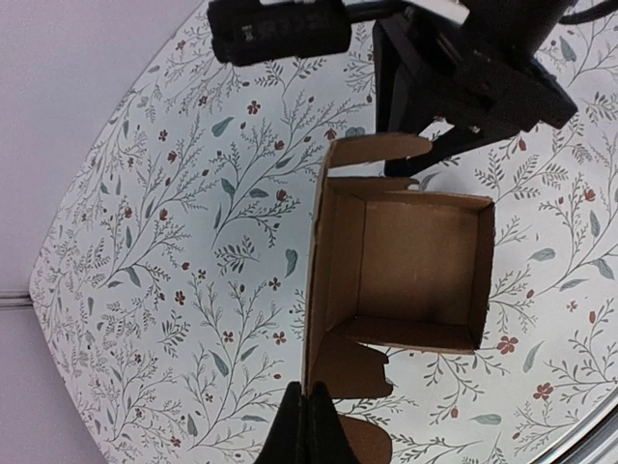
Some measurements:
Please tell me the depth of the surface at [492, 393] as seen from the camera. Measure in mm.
236 mm.
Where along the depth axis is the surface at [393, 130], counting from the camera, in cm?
15.4 cm.
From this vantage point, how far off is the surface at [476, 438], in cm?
23.5 cm.
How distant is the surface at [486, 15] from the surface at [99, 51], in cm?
48.5 cm.
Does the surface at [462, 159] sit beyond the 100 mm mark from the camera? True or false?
True.
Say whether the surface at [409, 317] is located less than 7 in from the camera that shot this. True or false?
False.
